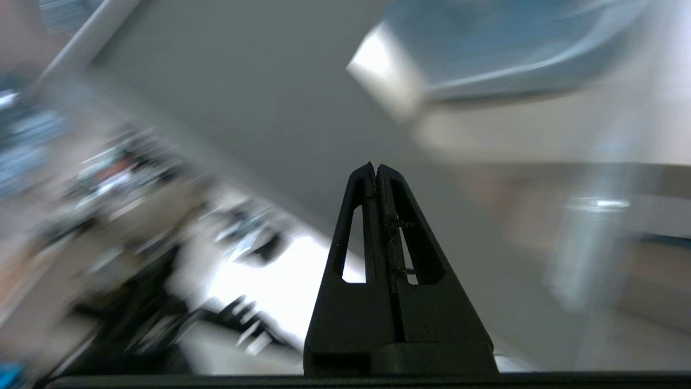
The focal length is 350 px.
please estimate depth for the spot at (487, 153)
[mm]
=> 590 mm.
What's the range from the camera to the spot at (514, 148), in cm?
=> 55.5 cm.
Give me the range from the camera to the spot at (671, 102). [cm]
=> 42.8 cm.
